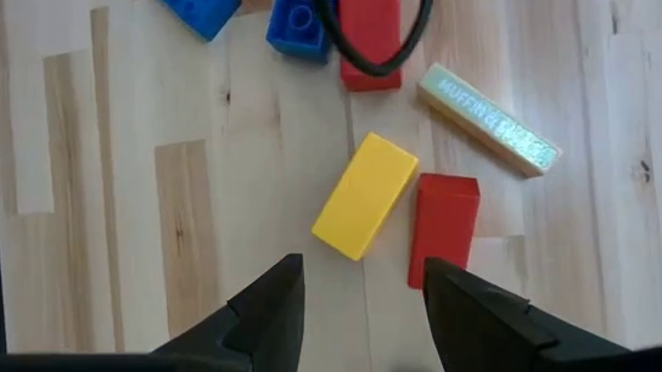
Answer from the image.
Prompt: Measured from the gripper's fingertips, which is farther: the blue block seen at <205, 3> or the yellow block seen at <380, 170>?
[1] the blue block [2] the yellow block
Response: 1

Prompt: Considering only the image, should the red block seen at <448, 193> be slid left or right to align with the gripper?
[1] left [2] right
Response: 1

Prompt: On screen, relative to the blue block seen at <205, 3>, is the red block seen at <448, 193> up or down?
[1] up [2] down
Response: 2

